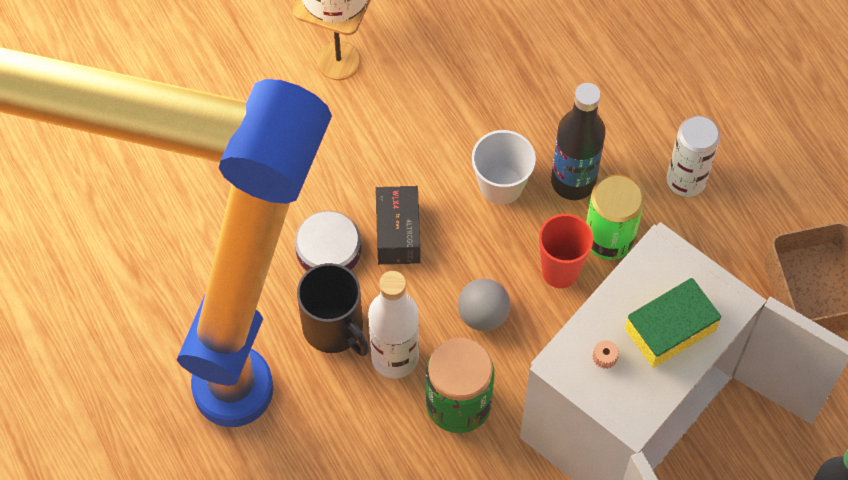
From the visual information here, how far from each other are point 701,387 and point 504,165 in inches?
15.57

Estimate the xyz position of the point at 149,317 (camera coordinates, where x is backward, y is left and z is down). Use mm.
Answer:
(-2380, 350, 99)

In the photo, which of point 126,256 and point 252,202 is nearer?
point 252,202

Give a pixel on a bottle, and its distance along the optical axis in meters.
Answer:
[579, 146], 2.320 meters

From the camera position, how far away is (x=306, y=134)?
163.5 centimetres

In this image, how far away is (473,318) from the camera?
7.630 feet

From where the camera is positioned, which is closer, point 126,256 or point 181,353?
point 181,353

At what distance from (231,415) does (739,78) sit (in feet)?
2.721

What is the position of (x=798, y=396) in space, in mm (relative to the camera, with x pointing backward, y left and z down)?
(-2273, -456, 191)

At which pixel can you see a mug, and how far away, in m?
[331,309], 2.380 m

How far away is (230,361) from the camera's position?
2144mm

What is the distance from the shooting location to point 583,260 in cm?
232.0

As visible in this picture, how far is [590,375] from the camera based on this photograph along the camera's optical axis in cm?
209.5

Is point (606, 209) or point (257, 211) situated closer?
point (257, 211)

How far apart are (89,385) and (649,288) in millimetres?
719

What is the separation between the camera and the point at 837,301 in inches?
93.97

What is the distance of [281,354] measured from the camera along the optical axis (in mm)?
2358

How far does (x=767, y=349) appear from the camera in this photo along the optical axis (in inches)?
87.38

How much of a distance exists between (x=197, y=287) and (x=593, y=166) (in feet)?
1.740
